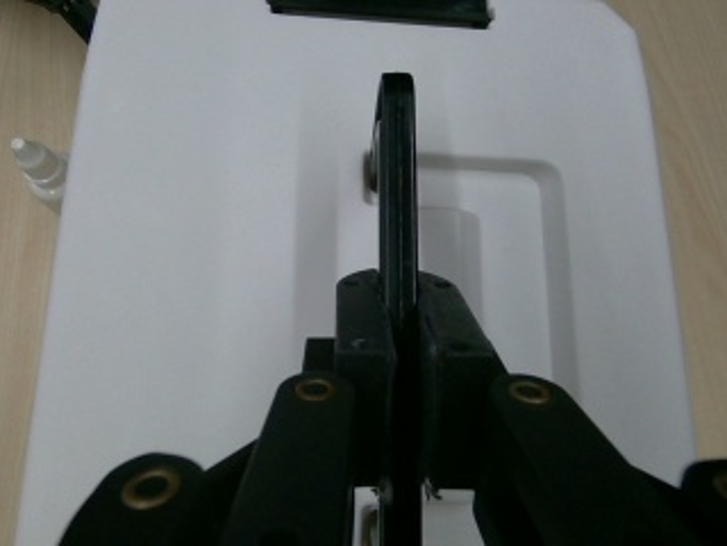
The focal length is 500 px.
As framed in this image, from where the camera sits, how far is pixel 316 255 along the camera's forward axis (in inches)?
5.82

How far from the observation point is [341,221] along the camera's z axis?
15.3cm

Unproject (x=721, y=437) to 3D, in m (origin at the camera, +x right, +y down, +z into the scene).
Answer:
(0.225, 0.104, 0.318)

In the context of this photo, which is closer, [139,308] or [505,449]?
[505,449]

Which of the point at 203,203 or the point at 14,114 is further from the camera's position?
the point at 14,114

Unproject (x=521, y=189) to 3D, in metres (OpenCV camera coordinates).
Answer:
(0.052, -0.027, 0.165)

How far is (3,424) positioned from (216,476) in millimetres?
293

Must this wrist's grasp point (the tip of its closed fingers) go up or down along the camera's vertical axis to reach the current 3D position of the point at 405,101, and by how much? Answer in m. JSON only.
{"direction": "up", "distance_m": 0.046}

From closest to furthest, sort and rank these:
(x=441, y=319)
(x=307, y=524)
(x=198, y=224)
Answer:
(x=307, y=524), (x=441, y=319), (x=198, y=224)

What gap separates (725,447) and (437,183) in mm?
290

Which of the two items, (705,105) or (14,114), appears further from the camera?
(705,105)

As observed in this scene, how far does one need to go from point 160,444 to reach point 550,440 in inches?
3.89

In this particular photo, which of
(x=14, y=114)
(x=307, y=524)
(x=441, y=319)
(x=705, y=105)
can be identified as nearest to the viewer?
(x=307, y=524)

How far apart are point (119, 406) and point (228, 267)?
4.7 centimetres

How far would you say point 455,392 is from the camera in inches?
2.98

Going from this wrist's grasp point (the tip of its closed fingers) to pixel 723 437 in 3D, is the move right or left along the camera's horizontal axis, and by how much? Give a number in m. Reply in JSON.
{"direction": "right", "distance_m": 0.222}

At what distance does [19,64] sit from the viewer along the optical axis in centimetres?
33.7

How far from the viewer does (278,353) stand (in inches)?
5.34

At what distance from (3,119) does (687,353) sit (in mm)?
485

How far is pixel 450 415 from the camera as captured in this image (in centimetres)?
7.6

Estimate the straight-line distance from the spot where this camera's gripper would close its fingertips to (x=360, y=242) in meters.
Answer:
0.042

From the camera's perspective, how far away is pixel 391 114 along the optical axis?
11.3 centimetres

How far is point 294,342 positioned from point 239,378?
0.018 m

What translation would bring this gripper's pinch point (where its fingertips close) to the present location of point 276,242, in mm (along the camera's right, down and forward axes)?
(-30, -16, 35)

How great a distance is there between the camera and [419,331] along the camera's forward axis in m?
0.089

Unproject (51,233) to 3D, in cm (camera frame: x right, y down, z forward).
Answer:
(-20.0, -2.5, 30.6)

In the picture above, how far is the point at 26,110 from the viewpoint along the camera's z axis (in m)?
0.327
